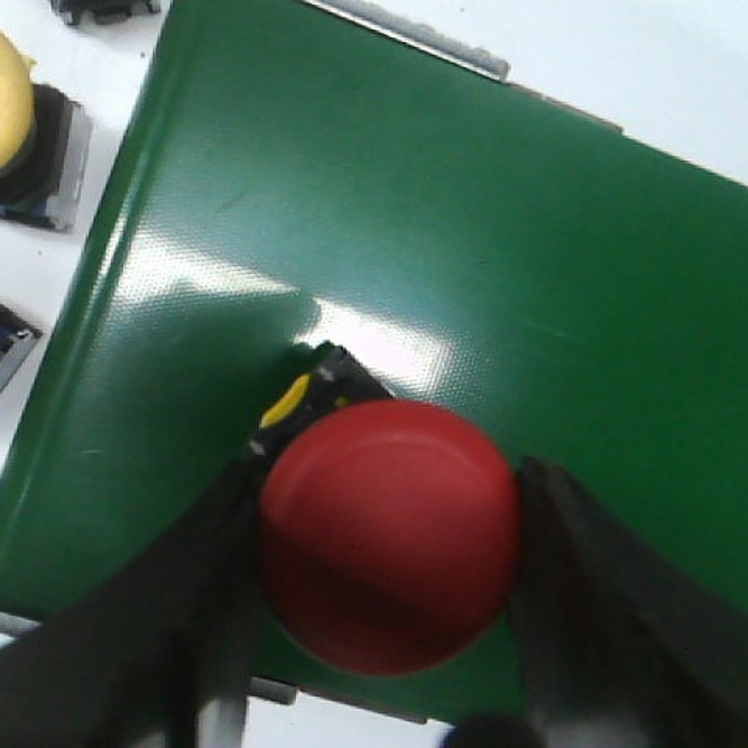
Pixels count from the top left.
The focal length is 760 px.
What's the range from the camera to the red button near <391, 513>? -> 0.112 m.
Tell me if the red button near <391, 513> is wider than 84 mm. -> No.
